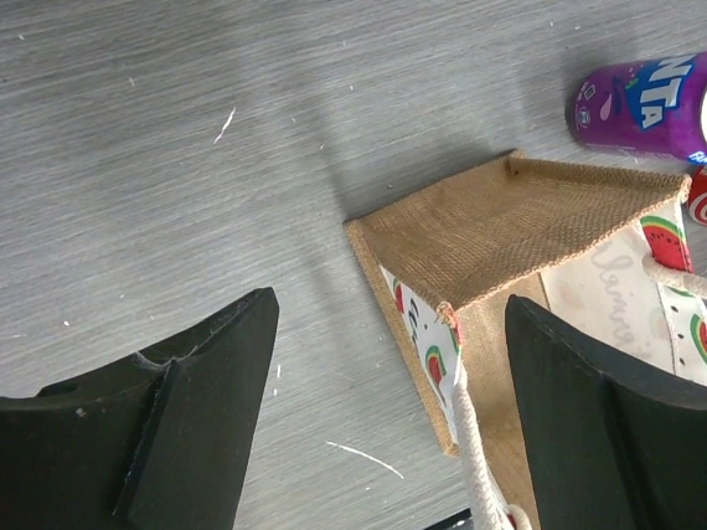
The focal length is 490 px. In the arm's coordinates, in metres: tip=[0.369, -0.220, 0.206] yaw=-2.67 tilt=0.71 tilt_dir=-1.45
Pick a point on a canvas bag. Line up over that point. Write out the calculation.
Canvas bag: pixel (555, 233)
Going straight down, the gripper lands at: (312, 208)
Error right in the image: about 0.099 m
Error up in the image: about 0.005 m (measured in the arm's xy plane; from this camera angle, the point appears below the landing spot)
Image right, in the arm's axes = (cos(yaw), sin(yaw)) = (cos(-2.67), sin(-2.67)) = (-0.891, -0.454)
Image up, in the arm's axes = (-sin(yaw), cos(yaw)) = (0.454, -0.891)
Move = error right * image right + error up * image up = 0.099 * (-0.891, -0.454) + 0.005 * (0.454, -0.891) = (-0.086, -0.049) m
Goal = tip + move = (0.369, -0.220) + (-0.086, -0.049) = (0.283, -0.269) m
Length of the move = sqrt((-0.086)^2 + (-0.049)^2) = 0.099 m
Lined up already (within 0.02 m)? 0.099 >= 0.02, so no
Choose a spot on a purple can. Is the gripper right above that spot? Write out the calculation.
Purple can: pixel (698, 107)
Going straight down, the gripper lands at: (312, 208)
Error right in the image: about 0.196 m
Error up in the image: about 0.066 m
Image right, in the arm's axes = (cos(yaw), sin(yaw)) = (cos(-2.67), sin(-2.67)) = (-0.891, -0.454)
Image up, in the arm's axes = (-sin(yaw), cos(yaw)) = (0.454, -0.891)
Move = error right * image right + error up * image up = 0.196 * (-0.891, -0.454) + 0.066 * (0.454, -0.891) = (-0.145, -0.148) m
Goal = tip + move = (0.369, -0.220) + (-0.145, -0.148) = (0.224, -0.368) m
Length of the move = sqrt((-0.145)^2 + (-0.148)^2) = 0.207 m
Lined up (within 0.02 m)? 0.207 >= 0.02, so no
